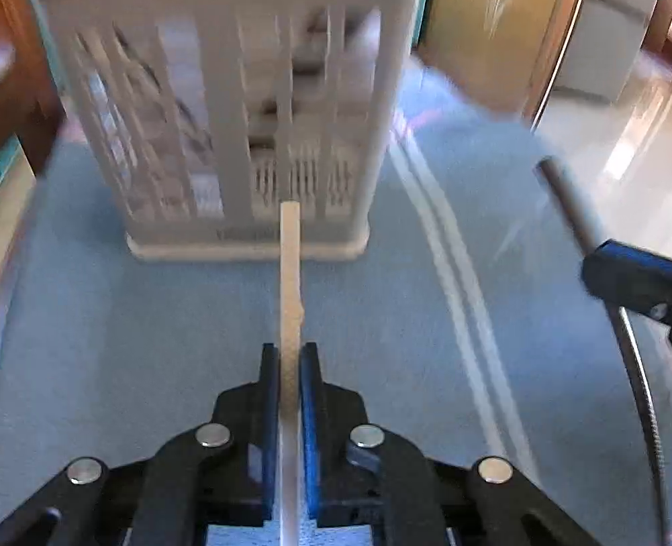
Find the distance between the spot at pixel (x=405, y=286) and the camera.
~0.217 m.

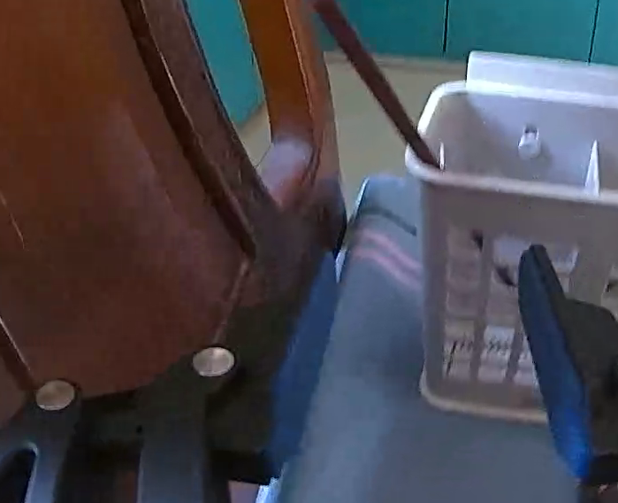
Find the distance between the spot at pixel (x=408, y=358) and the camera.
~0.300 m.

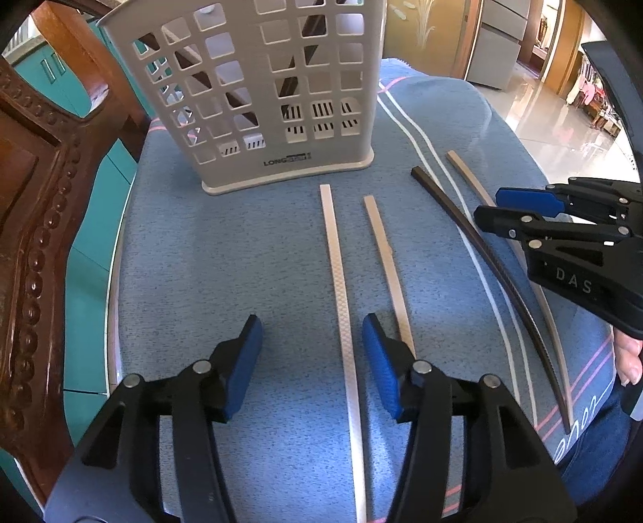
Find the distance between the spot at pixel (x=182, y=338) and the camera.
~0.128 m.

